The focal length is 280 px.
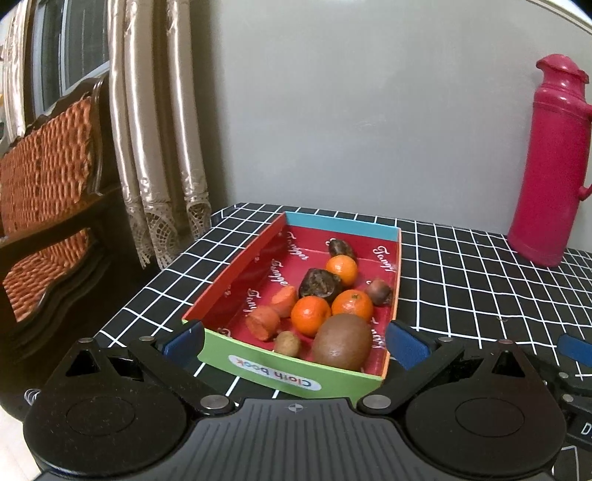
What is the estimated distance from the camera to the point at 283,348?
9.02 inches

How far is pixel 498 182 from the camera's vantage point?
42.3cm

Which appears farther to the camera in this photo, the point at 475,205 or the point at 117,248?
the point at 117,248

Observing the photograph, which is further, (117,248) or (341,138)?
(117,248)

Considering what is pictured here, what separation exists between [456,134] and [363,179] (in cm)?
21.2

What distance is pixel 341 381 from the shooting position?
172mm

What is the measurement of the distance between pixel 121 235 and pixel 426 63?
79.5cm

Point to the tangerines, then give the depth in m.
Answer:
(309, 315), 0.251 m

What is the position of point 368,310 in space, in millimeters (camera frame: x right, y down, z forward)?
(69, 53, 254)

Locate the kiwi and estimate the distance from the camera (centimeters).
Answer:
(342, 342), 21.0 centimeters

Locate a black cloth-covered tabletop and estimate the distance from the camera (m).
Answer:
[462,281], 0.335 m

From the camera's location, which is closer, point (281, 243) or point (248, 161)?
point (281, 243)

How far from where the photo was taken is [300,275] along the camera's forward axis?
358 millimetres

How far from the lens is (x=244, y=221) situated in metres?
0.506

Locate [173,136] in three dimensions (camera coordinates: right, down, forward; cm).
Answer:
(-27.1, -26.3, 53.0)

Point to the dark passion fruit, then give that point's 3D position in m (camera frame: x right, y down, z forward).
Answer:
[320, 283], at (0.026, 0.029, 0.286)

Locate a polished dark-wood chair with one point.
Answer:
[48, 177]

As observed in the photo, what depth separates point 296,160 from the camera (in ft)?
1.833

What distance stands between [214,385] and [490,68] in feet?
2.099

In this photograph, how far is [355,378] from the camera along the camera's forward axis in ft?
0.540

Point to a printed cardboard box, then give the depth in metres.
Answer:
(292, 373), 0.187 metres

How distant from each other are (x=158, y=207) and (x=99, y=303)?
30.9cm

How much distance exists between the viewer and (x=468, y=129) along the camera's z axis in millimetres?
404
